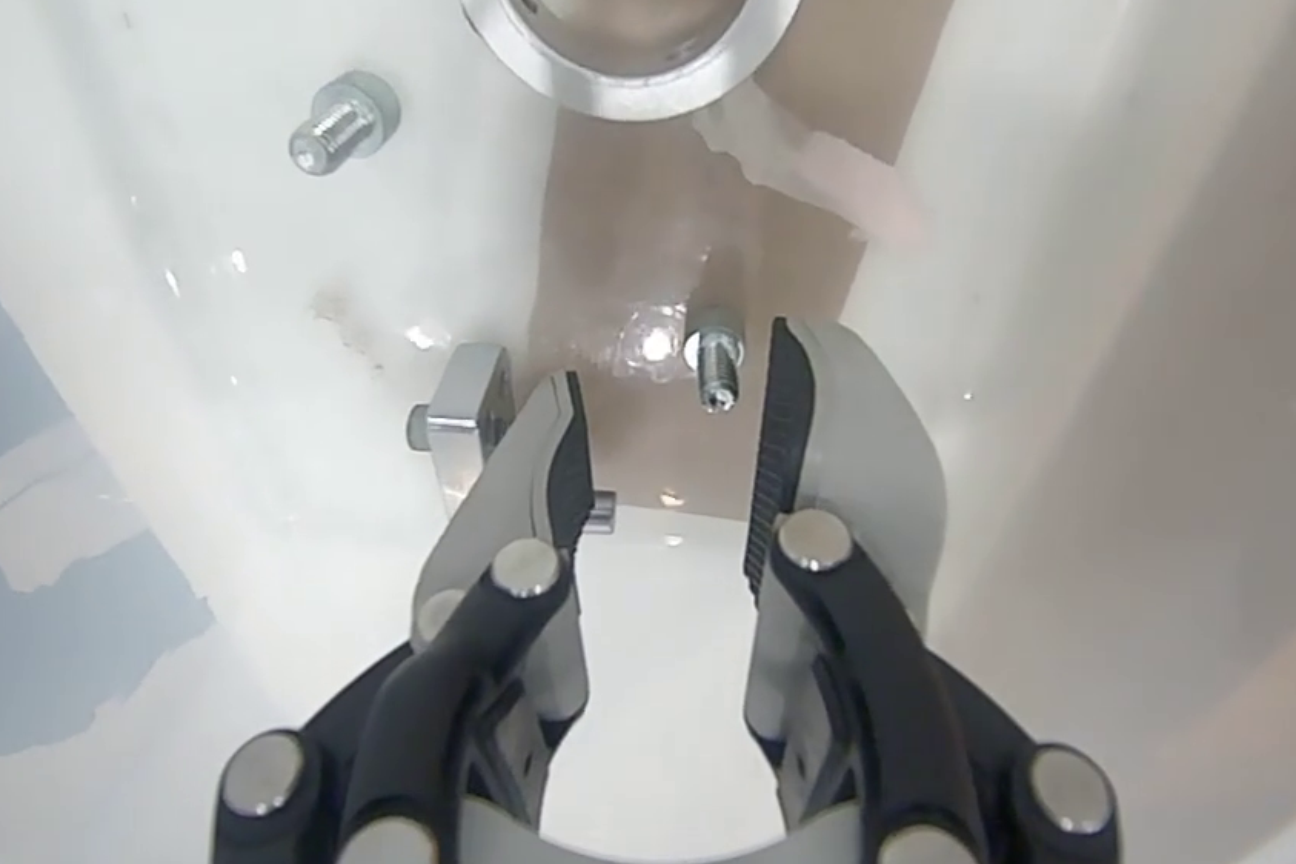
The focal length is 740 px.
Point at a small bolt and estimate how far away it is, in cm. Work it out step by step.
Location: (355, 109)
Edges: (315, 97), (370, 152)
Apparent size = √((370 − 315)² + (152 − 97)²) = 78 px
Actual size ≈ 1.3 cm
Depth = focal length × actual size ÷ apparent size = 740 × 1.3 ÷ 78 = 12.3 cm
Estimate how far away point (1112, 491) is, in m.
0.15
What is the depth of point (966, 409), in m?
0.16
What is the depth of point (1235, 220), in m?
0.13
